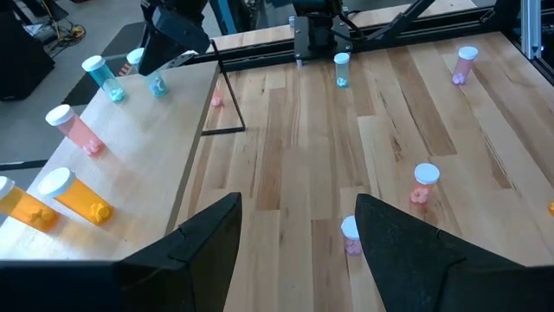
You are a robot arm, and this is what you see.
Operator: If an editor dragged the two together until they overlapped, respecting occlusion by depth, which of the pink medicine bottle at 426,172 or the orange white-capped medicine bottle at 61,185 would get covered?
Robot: The pink medicine bottle.
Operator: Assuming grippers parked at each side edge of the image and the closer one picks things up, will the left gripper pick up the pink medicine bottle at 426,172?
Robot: No.
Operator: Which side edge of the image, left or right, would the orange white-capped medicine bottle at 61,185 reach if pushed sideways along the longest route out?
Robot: Right.
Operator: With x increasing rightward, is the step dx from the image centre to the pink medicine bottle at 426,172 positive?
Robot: Yes.
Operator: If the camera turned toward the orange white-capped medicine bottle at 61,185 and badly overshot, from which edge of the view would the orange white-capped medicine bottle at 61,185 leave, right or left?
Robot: Right.
